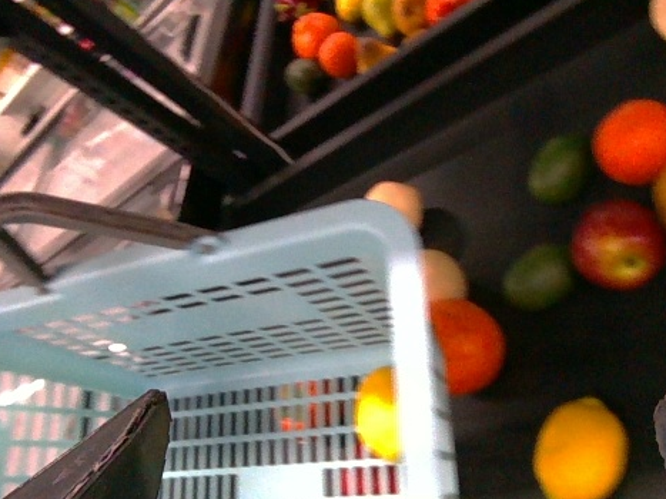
Input: Which one is less deep in the scene, the yellow-orange fruit located at (582, 451) or pixel (479, 251)?
Options: the yellow-orange fruit located at (582, 451) | pixel (479, 251)
Output: the yellow-orange fruit located at (582, 451)
Input: Please compare pixel (519, 253) and the lemon located at (380, 412) and say which is nearer to the camera.
Options: the lemon located at (380, 412) | pixel (519, 253)
Output: the lemon located at (380, 412)
Input: Need depth of pixel (307, 344) from the camera.
Options: 56 millimeters | 234 millimeters | 478 millimeters | 114 millimeters
Output: 478 millimeters
Input: How far off is pixel (595, 458) from whoever took this picture?
Options: 616 millimeters | 425 millimeters | 893 millimeters
Output: 425 millimeters
Input: Taking 1000 millimeters as the threshold, is pixel (320, 407) beyond it from the camera?
Options: Yes | No
Output: No
Input: Please tell me whether pixel (40, 217) or pixel (341, 461) is farther from the camera.
Options: pixel (40, 217) | pixel (341, 461)
Output: pixel (341, 461)
